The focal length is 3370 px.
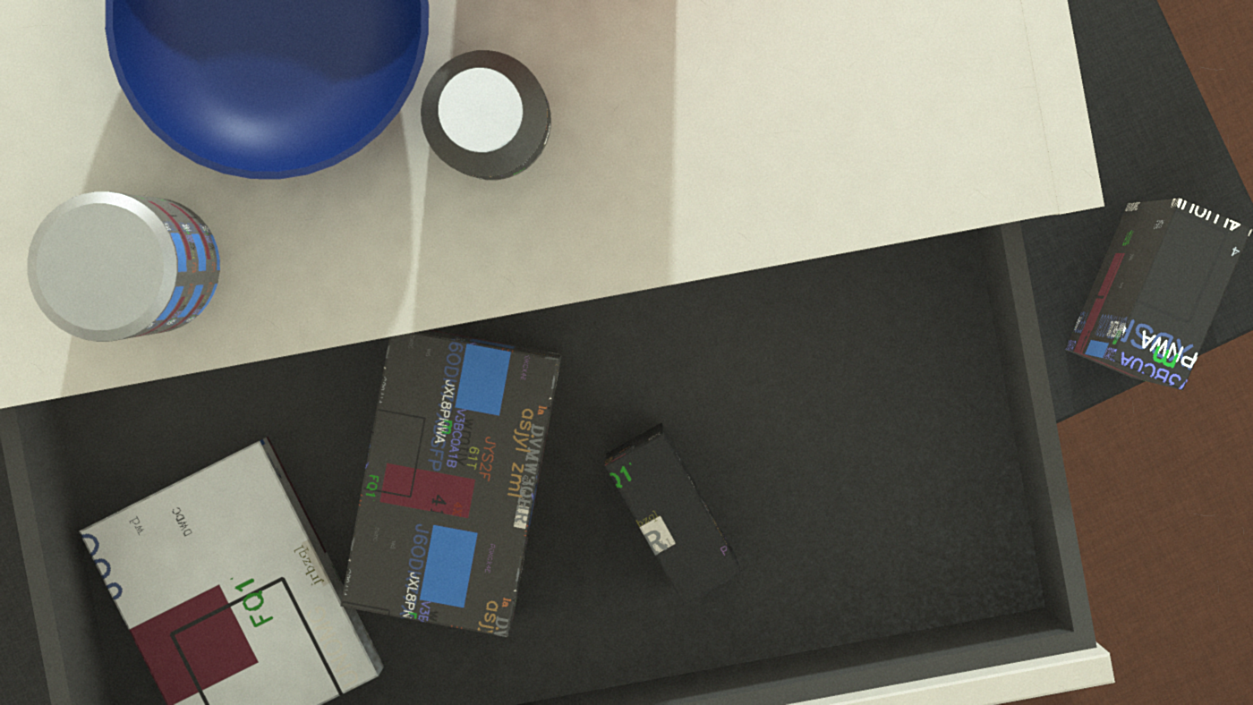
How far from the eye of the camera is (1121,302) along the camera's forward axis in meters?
1.766

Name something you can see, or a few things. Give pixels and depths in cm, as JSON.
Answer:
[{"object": "can", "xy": [122, 266], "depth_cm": 118.8}]

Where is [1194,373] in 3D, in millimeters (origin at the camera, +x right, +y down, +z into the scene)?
(437, 16, 2598)

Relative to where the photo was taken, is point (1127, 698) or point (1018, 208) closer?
point (1018, 208)

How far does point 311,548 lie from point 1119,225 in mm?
644

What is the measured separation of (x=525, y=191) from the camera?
51.99 inches

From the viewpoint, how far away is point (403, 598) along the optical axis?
1.395 metres

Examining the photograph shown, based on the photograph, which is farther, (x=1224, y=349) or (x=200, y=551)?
(x=1224, y=349)

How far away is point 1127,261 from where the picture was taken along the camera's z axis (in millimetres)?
1808

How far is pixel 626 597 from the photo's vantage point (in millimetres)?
1463

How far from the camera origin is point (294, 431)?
1.461m

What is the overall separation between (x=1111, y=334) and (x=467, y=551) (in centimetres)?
49.1

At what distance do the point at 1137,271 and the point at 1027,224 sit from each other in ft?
0.493

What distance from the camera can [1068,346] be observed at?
1.896 m

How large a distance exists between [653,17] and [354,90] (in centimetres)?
12.0

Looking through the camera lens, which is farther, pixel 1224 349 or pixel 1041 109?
pixel 1224 349

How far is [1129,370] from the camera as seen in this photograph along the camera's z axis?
1784 mm

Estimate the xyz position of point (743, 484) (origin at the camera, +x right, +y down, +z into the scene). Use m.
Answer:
(0.051, 0.057, 1.462)
